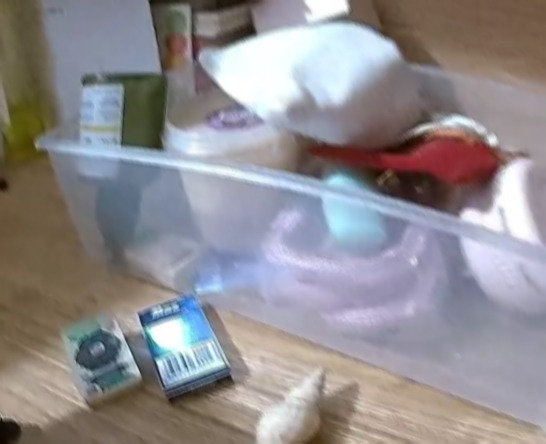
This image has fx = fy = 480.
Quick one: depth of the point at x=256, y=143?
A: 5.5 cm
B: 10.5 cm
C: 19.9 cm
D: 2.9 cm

C: 19.9 cm

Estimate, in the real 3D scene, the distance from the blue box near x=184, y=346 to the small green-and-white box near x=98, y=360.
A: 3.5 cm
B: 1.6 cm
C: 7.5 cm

A: 3.5 cm

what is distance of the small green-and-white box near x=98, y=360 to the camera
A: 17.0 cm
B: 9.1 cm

A: 17.0 cm

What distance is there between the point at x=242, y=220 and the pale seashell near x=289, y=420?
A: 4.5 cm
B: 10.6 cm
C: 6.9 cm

C: 6.9 cm

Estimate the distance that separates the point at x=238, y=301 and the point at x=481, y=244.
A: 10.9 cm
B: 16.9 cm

A: 10.9 cm

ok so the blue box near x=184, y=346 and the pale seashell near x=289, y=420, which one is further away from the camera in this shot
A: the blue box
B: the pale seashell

A: the blue box

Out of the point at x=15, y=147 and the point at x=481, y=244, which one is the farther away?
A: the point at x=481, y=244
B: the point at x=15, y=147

B: the point at x=15, y=147

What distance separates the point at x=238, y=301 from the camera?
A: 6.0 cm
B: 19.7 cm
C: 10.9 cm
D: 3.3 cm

B: 19.7 cm

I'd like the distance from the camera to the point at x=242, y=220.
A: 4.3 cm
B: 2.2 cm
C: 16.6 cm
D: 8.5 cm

C: 16.6 cm

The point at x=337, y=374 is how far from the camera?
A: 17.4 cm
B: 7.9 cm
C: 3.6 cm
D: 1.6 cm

A: 17.4 cm

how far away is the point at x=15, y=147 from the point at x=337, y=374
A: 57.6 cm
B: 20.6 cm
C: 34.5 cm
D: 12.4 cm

C: 34.5 cm

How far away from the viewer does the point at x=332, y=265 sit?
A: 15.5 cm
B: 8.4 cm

A: 15.5 cm

